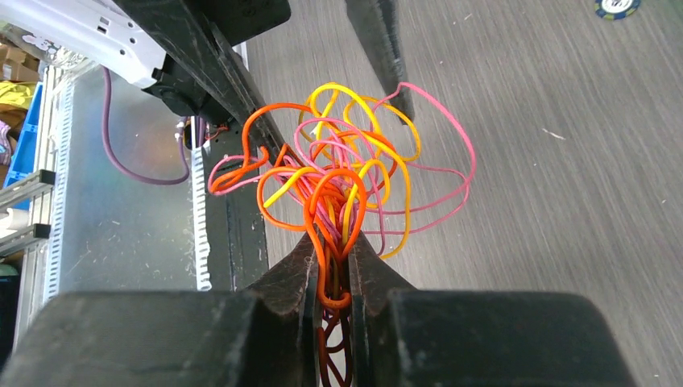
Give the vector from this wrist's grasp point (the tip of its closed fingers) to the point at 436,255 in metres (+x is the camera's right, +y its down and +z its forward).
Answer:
(0.108, 0.052, 0.242)

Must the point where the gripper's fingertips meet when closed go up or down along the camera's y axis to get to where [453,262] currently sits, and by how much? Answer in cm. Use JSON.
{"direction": "down", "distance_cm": 5.8}

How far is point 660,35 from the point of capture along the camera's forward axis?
0.35m

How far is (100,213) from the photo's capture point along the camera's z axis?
64.6cm

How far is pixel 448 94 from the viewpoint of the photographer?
1.402 ft

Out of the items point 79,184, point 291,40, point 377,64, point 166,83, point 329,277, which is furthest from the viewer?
point 79,184

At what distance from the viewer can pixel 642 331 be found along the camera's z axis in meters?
0.31

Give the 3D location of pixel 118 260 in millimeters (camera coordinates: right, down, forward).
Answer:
(-389, 113, 597)

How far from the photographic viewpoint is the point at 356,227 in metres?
0.12

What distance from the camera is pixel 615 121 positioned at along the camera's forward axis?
35.0 cm

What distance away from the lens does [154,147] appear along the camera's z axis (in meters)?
0.62

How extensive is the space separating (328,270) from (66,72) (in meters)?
0.99

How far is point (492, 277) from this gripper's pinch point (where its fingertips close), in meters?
0.28

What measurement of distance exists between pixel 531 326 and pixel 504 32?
0.47 m

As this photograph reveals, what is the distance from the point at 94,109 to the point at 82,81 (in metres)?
0.10

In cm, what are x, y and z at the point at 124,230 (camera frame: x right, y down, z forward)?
(-38.6, 6.2, 60.8)

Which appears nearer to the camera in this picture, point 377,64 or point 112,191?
point 377,64

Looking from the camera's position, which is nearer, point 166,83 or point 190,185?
point 166,83

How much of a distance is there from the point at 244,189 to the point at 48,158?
56.2 cm

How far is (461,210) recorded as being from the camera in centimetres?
39.1

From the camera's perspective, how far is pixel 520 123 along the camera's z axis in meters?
0.39

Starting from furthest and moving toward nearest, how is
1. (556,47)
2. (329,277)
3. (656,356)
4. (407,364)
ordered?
(556,47) → (656,356) → (329,277) → (407,364)

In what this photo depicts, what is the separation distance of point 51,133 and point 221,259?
598 millimetres

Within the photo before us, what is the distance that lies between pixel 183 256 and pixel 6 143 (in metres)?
2.41

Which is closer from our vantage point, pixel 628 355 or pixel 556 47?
pixel 628 355

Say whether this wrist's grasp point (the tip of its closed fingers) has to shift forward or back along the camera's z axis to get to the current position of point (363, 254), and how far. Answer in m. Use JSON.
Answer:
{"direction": "back", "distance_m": 0.042}

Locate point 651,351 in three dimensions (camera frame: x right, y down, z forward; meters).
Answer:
(0.269, 0.137, 0.302)
